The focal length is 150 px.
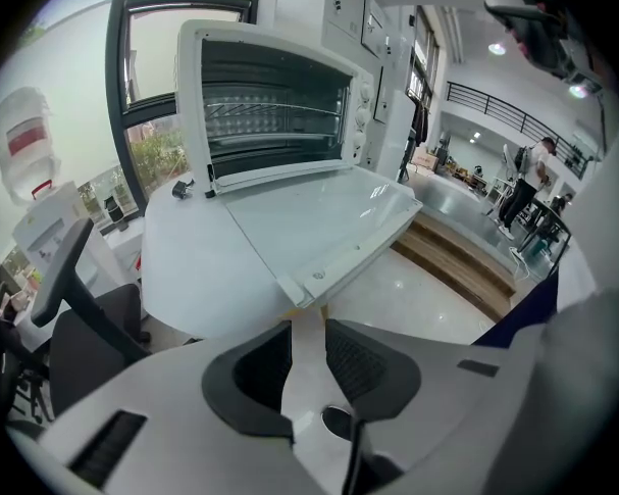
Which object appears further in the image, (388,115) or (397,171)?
(397,171)

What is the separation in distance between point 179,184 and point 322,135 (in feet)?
1.16

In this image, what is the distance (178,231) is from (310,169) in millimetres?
263

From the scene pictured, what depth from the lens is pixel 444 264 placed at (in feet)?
3.33

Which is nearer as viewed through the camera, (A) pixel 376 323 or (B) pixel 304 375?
(B) pixel 304 375

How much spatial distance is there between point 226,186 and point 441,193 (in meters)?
2.96

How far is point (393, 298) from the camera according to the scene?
90.6 centimetres

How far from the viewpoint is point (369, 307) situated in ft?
2.82

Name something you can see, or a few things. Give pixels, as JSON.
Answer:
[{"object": "wire rack", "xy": [273, 109]}]

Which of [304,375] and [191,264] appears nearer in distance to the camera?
[191,264]

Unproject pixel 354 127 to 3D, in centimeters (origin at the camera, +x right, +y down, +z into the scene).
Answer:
(11.3, -30.3, 32.0)

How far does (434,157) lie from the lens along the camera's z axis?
11.218 feet

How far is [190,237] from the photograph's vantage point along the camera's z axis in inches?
6.45

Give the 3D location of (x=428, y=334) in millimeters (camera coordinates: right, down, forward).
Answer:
(722, 525, 720)

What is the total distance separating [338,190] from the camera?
0.29 meters

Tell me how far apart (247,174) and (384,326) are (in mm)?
948

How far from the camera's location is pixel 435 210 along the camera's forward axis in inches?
55.44

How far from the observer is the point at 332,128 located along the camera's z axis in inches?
13.47
